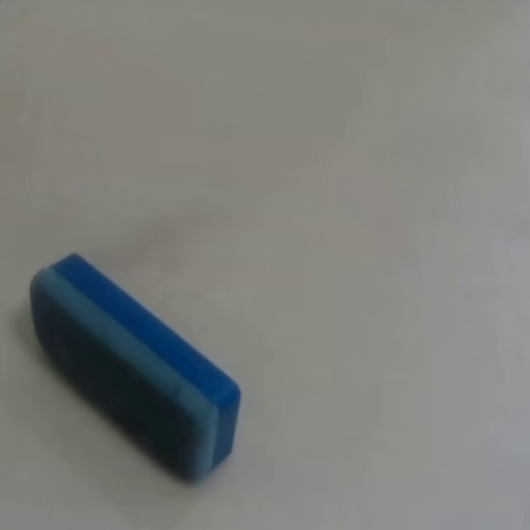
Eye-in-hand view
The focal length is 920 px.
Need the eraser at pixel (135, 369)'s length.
It comes to about 11.3cm.

